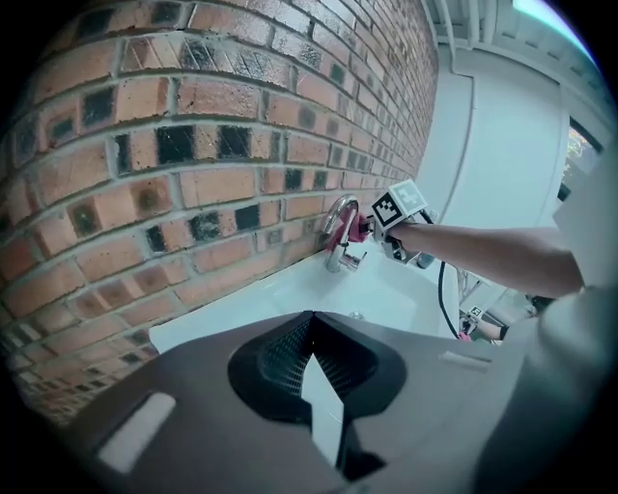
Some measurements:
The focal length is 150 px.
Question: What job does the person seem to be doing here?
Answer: Wiping the faucet

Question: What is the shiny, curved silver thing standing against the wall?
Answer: It is a faucet.

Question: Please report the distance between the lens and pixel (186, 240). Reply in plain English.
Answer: The camera's distance to pixel (186, 240) comes out to 17.7 cm.

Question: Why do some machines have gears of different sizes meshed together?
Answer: Gears of different sizes let a machine trade speed for turning force, or the other way around.

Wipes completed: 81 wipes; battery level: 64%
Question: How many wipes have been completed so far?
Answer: 81 wipes have been completed.

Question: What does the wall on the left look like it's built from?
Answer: It looks like it's built from bricks.

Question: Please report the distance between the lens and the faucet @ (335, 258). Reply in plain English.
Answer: From where the picture was taken, the faucet @ (335, 258) is about 42.0 cm away.

